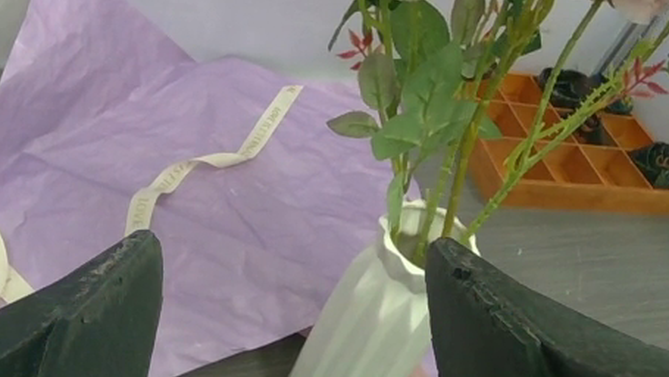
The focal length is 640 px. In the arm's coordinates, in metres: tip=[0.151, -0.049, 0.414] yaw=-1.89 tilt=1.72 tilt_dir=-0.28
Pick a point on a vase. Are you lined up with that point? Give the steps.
Vase: at (368, 342)
Where the gripper would land if it went straight down: below the image
Offset right in the image ≈ 0.119 m
Offset up in the image ≈ 0.148 m
Image right, in the arm's axes = (cos(yaw), sin(yaw)) = (cos(-1.89), sin(-1.89)) = (-0.314, -0.949)
Image up, in the arm's axes = (-sin(yaw), cos(yaw)) = (0.949, -0.314)
Move = offset right × image right + offset up × image up = 0.119 × (-0.314, -0.949) + 0.148 × (0.949, -0.314) = (0.103, -0.159) m
Goal = tip + move = (0.151, -0.049) + (0.103, -0.159) = (0.254, -0.208) m
Distance to move = √(0.103² + (-0.159)²) = 0.189 m
Lined up (within 0.02 m)? 0.189 ≥ 0.02, so no
